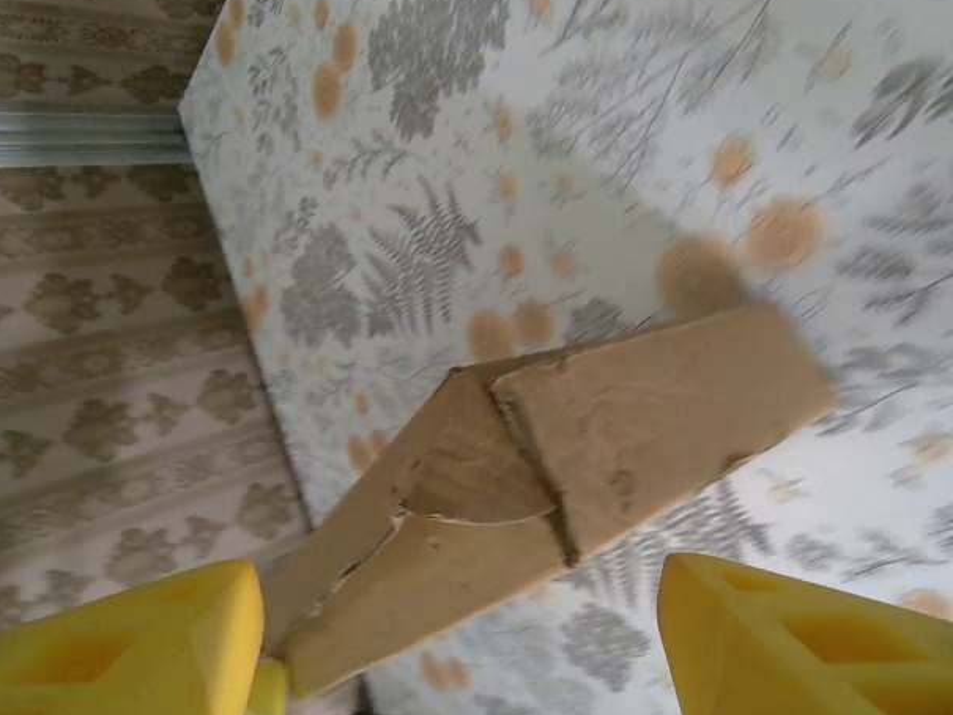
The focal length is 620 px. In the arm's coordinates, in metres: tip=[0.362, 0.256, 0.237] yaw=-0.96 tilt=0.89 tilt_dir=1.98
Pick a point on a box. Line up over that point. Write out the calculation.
Box: pixel (607, 449)
Where the gripper would land: (907, 335)
Gap right in the image ≈ -0.032 m
Gap up in the image ≈ -0.014 m
Image right, in the arm's axes = (cos(yaw), sin(yaw)) = (cos(-0.96), sin(-0.96)) = (0.574, -0.819)
Image up, in the arm's axes = (-sin(yaw), cos(yaw)) = (0.819, 0.574)
Move = gap right × image right + gap up × image up = -0.032 × (0.574, -0.819) + (-0.014) × (0.819, 0.574) = (-0.030, 0.018) m
Target = tip + move = (0.362, 0.256) + (-0.030, 0.018) = (0.332, 0.274) m
Length of the move = √((-0.030)² + 0.018²) = 0.035 m
Lined up to begin with (within 0.02 m)? 0.035 ≥ 0.02, so no
